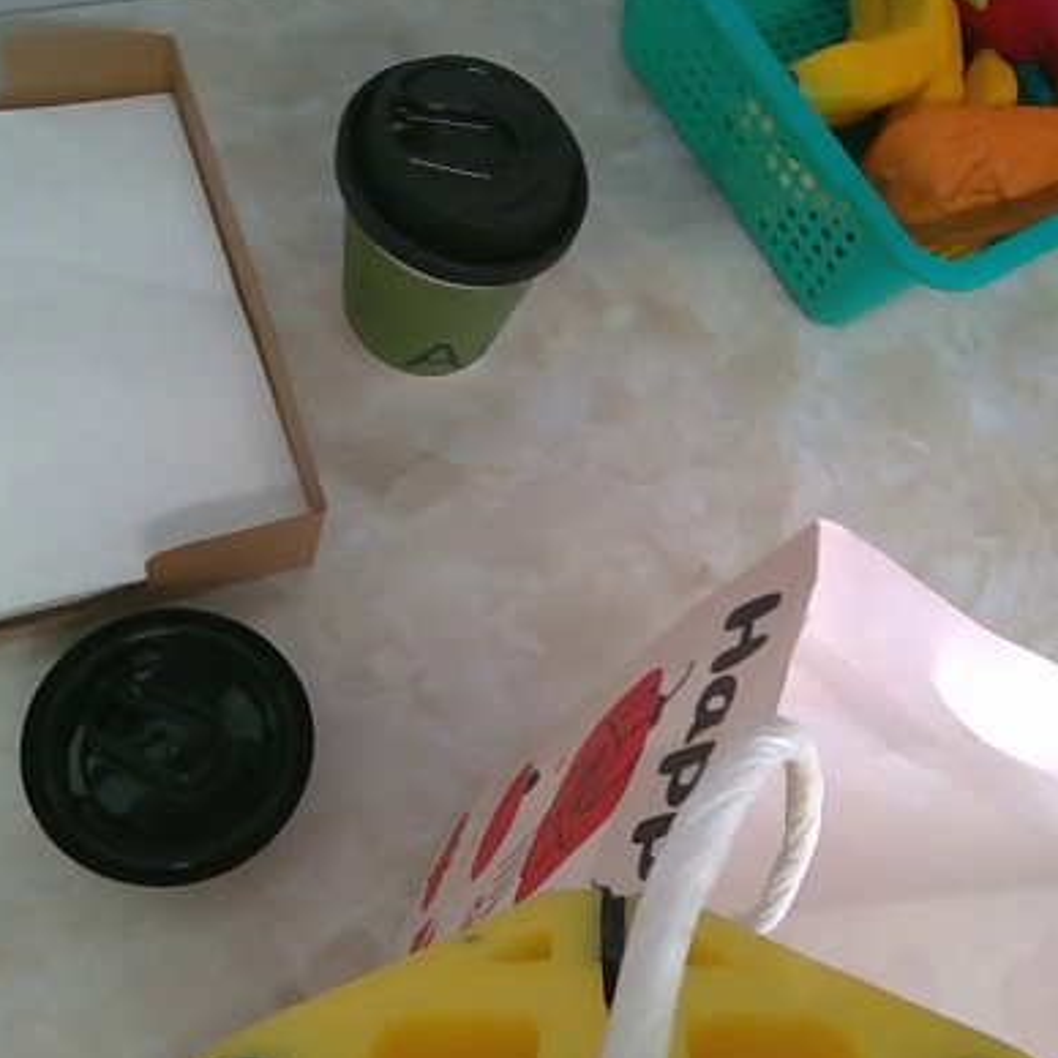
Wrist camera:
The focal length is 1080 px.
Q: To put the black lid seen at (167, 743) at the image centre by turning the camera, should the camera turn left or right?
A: Left.
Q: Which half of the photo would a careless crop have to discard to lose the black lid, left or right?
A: Left.
